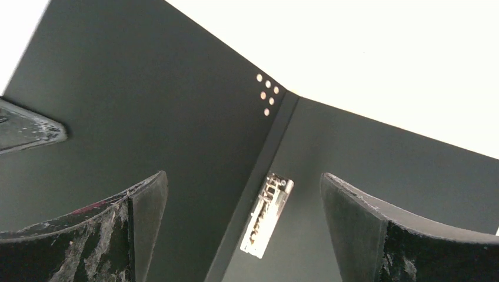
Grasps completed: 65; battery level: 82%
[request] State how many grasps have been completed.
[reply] 65 grasps
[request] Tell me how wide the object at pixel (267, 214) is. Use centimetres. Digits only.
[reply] 3.3
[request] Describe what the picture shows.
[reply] Two dark gripper fingers reach toward dark grey panels that meet at a seam, with a small pale metal-looking piece near the seam, a cluster of small light dots, and bright white areas beyond.
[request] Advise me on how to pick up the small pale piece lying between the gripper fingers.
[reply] Line the fingers up with its long sides and close them gently so it doesn't slip or bend.
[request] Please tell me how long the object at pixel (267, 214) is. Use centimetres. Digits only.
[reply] 10.8
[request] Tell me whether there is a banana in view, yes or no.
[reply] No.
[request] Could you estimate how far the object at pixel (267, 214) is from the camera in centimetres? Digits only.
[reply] 33.2
